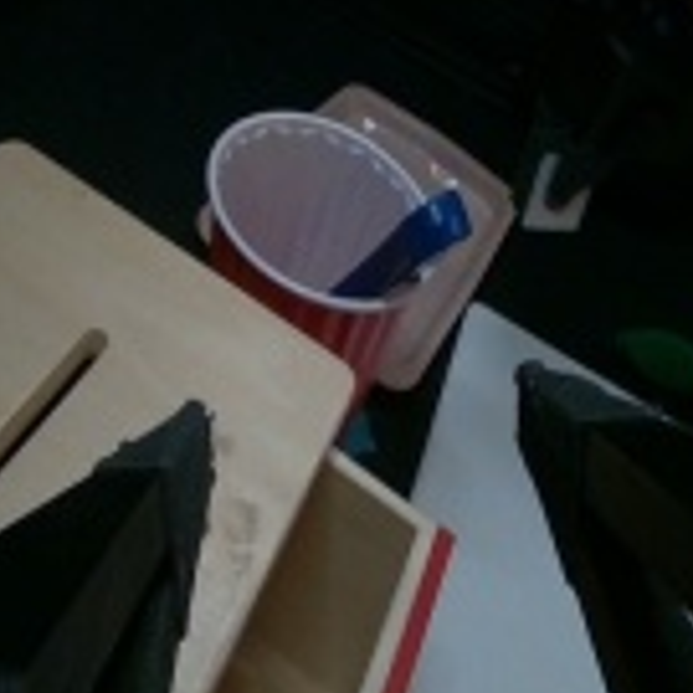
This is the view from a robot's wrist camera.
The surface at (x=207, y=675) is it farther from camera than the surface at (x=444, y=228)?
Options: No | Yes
No
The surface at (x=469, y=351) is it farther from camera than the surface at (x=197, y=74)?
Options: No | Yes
No
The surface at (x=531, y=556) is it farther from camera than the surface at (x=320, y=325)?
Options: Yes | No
Yes
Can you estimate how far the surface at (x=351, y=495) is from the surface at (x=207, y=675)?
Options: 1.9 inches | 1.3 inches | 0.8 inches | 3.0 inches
3.0 inches
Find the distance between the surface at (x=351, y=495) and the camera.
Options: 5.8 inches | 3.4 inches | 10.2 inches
10.2 inches
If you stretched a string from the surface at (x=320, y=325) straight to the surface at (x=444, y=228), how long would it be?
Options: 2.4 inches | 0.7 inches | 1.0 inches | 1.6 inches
2.4 inches
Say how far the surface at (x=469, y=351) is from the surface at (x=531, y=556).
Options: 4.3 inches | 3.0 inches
4.3 inches
